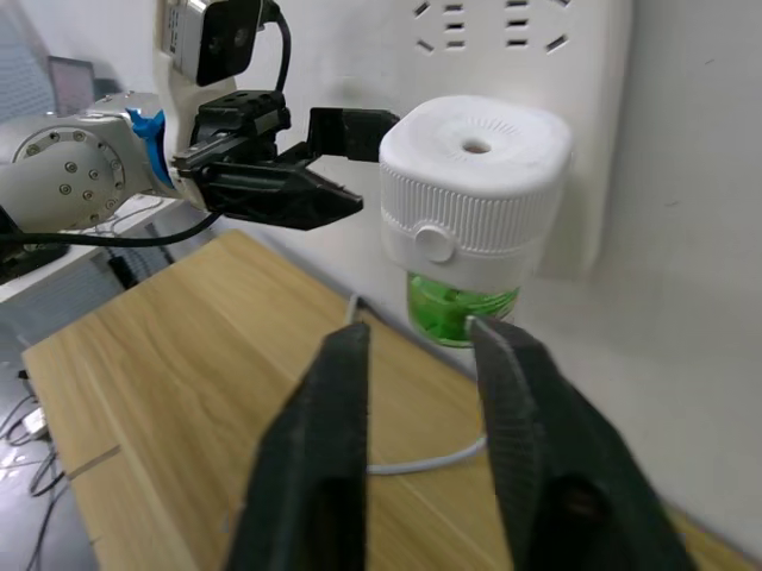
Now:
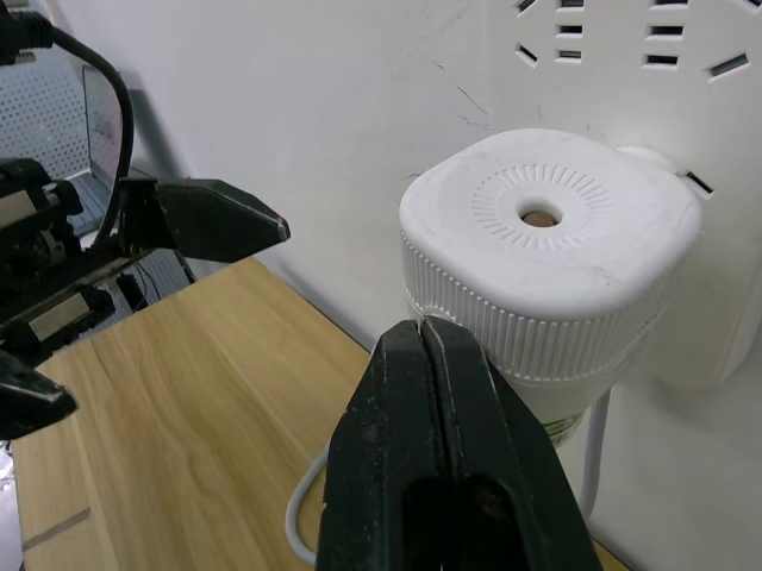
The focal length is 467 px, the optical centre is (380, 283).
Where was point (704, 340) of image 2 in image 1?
[573, 236]
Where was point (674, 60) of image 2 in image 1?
[525, 42]
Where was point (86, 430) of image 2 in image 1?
[105, 386]
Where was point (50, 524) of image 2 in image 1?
[87, 459]
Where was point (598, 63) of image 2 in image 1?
[477, 49]
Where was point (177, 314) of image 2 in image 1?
[174, 284]
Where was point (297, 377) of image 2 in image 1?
[287, 325]
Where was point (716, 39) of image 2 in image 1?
[544, 30]
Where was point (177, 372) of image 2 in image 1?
[181, 332]
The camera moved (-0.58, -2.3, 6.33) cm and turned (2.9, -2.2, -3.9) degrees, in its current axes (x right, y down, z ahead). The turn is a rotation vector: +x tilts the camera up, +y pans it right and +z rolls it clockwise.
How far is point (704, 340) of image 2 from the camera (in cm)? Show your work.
Same point in image 1: (573, 236)
Lens distortion: small
Without the rotation = (573, 236) rotated by (-2.9, 2.2, 3.9) degrees = (596, 273)
Parallax in x = 596 - 704 = -108 px
Pixels from centre = 596 - 380 = 216 px
Depth = (focal length * move right - pixels from centre * move ahead) / parallax = (467 * (-0.58) - 216 * 6.33) / (-108) = (-270.86 - 1367.28) / (-108) = -1638.14 / (-108) = 15.2 cm
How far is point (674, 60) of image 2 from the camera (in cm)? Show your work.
Same point in image 1: (525, 42)
Lens distortion: small
Without the rotation = (525, 42) rotated by (-2.9, 2.2, 3.9) degrees = (556, 79)
Parallax in x = 556 - 674 = -118 px
Pixels from centre = 556 - 380 = 176 px
Depth = (focal length * move right - pixels from centre * move ahead) / parallax = (467 * (-0.58) - 176 * 6.33) / (-118) = (-270.86 - 1114.08) / (-118) = -1384.94 / (-118) = 11.7 cm
